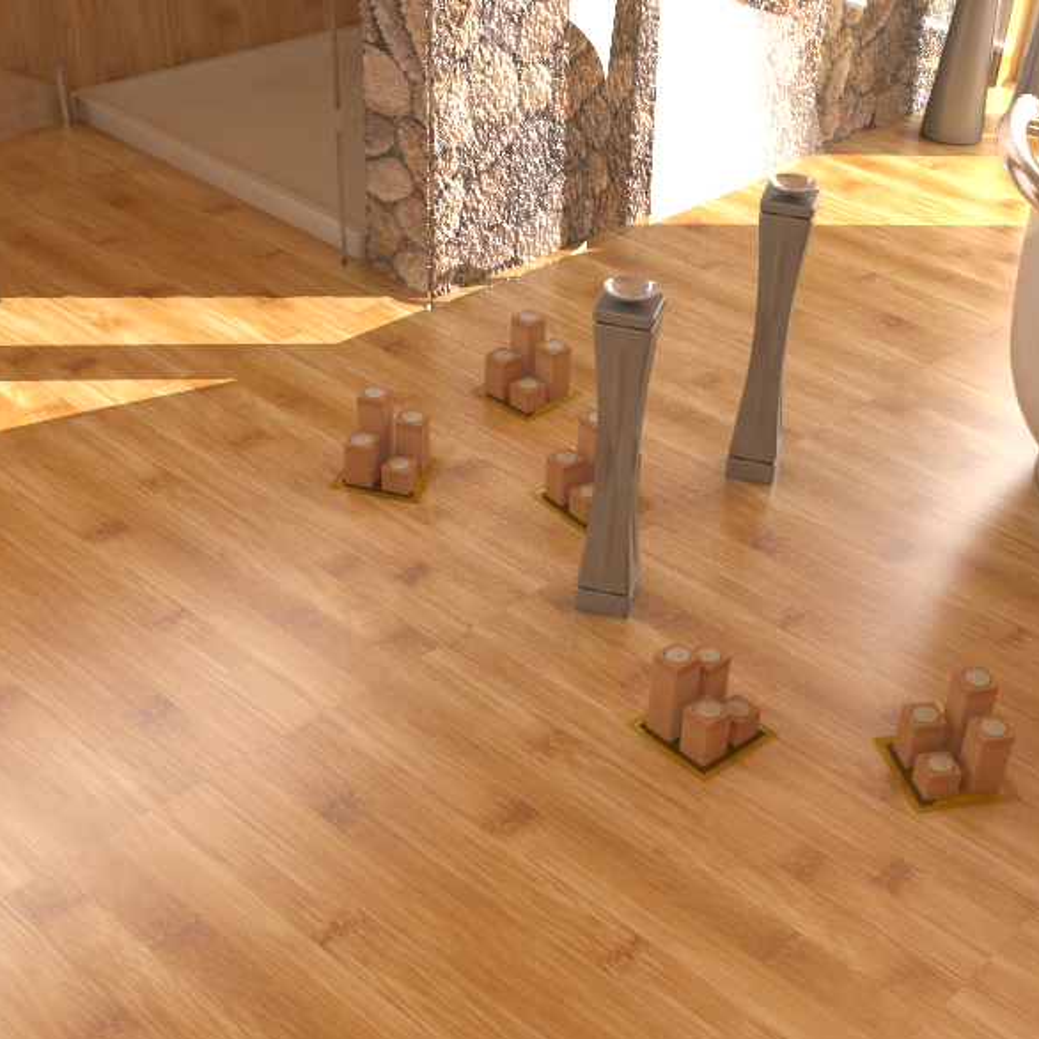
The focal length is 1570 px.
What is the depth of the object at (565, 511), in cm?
240.1
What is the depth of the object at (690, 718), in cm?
199.1
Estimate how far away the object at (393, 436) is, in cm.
242.4
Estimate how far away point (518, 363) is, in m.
2.58
